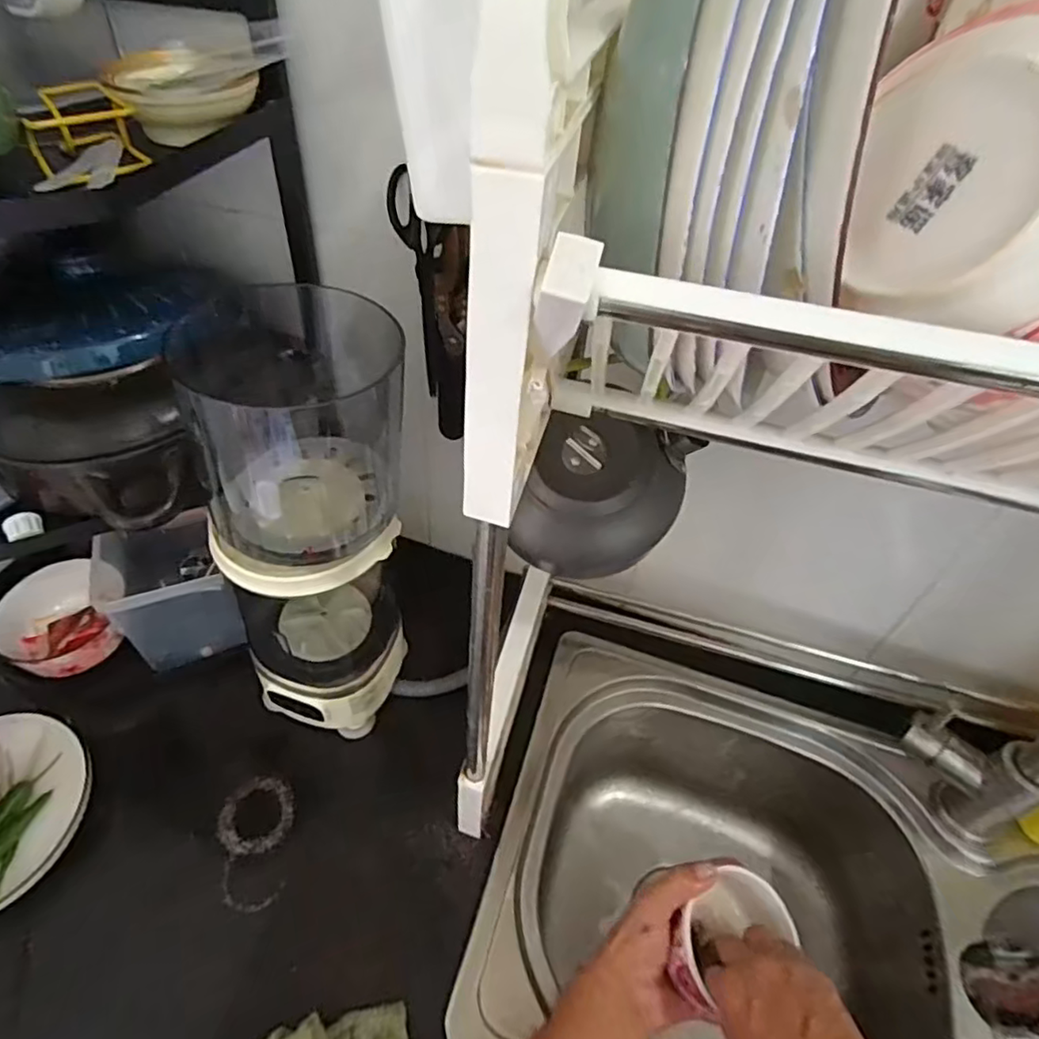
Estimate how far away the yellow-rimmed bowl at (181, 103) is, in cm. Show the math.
Edge pixels: (107, 70), (248, 110)
Actual span ~ 10.5 cm
Apparent span = sqrt((248 - 107)**2 + (110 - 70)**2) = 147 px
Focal length ~ 620 px
Depth = focal length * actual span / apparent span = 620 * 10.5 / 147 = 44.3 cm
